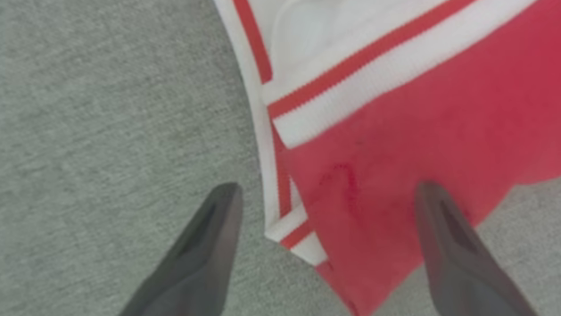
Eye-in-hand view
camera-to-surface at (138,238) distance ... 131 mm
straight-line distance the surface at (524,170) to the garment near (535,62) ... 34 mm
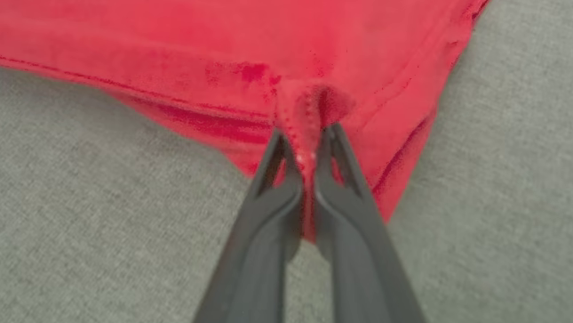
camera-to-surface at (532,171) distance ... 172 mm
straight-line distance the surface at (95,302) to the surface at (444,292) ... 122 mm
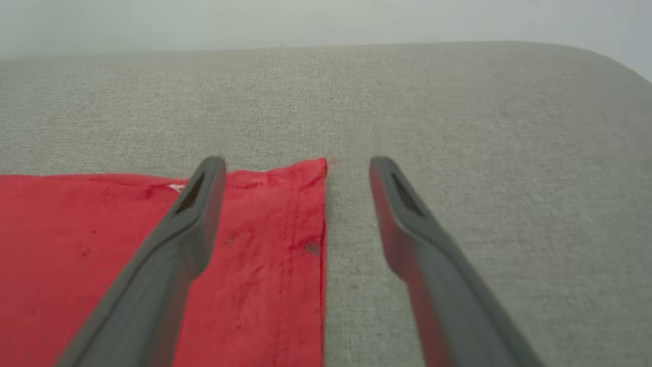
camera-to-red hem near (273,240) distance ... 181 mm
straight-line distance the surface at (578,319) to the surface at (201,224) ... 165 mm
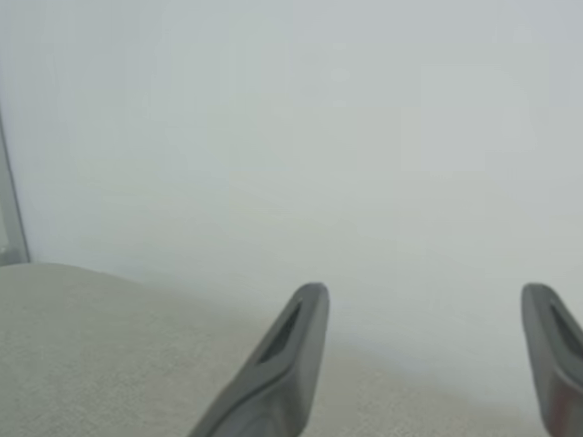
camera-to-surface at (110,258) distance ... 1012 mm
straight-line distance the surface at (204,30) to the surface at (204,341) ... 446 mm
